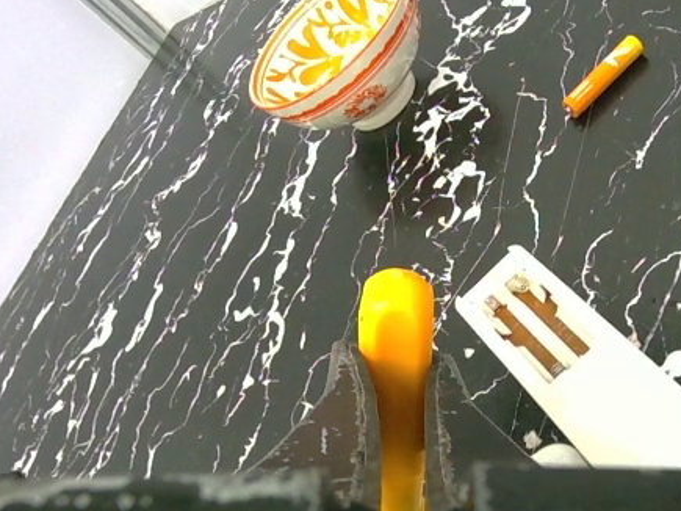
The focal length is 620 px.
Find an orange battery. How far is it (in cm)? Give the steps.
Location: (626, 50)
Edge pixels: (569, 109), (639, 39)
Size in pixels = sqrt((639 - 569)**2 + (109 - 39)**2) = 99 px
Real size ~ 4.4 cm
Distance = focal length * real size / size in pixels = 620 * 4.4 / 99 = 27.6 cm
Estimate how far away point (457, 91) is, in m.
0.348
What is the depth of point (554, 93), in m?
0.302
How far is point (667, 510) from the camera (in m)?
0.035
